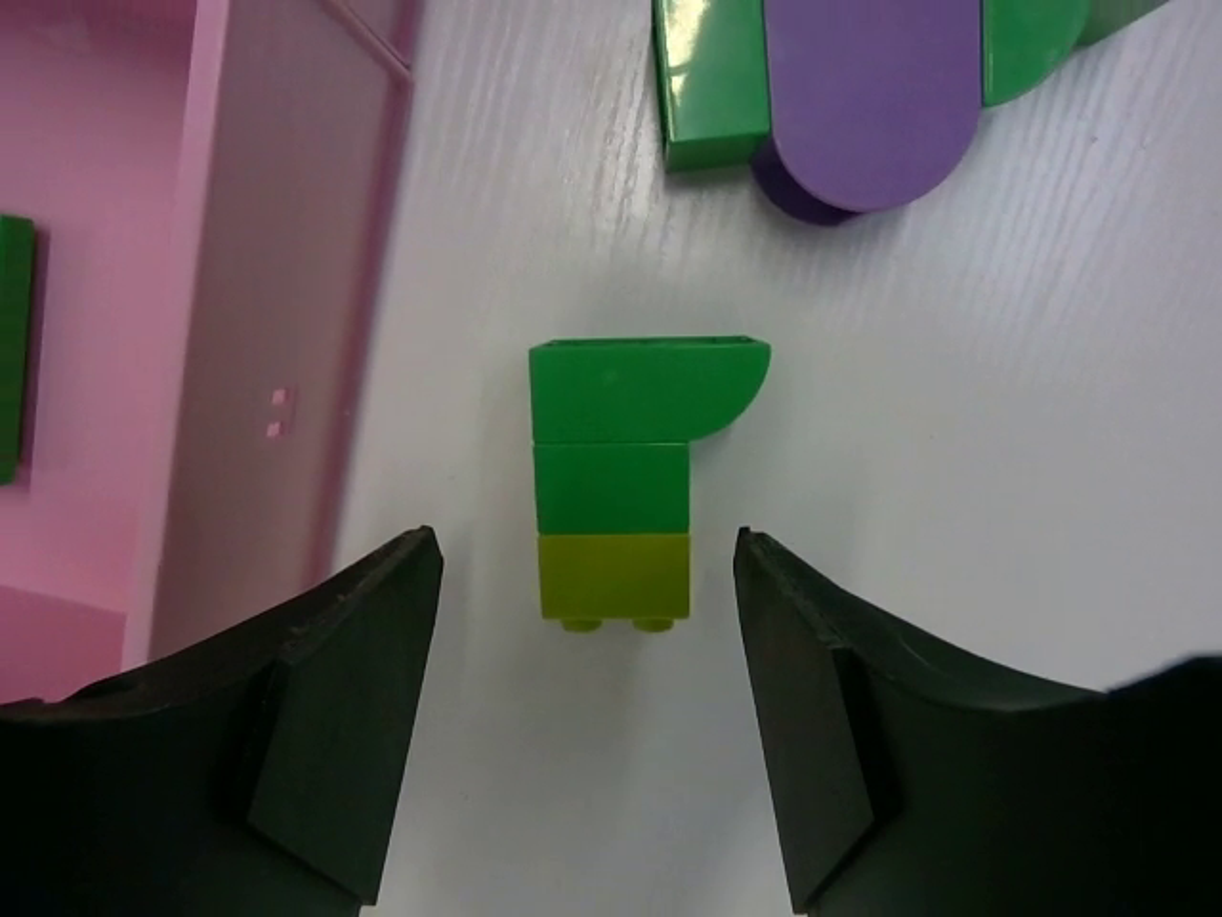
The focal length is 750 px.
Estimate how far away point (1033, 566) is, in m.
0.18
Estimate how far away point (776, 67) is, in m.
0.14
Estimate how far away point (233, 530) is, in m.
0.14
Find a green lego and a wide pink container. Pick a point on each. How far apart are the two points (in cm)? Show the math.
Green lego: pixel (711, 46), depth ≈ 13.5 cm
Wide pink container: pixel (201, 151), depth ≈ 10.0 cm
Offset in the image plane ≈ 8.0 cm
Depth offset = 13.5 − 10.0 = 3.5 cm
Distance = √(offset in the image plane² + depth offset²) = √(8.0² + 3.5²) = 8.7 cm
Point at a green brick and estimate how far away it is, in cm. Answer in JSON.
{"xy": [14, 230], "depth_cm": 16.6}
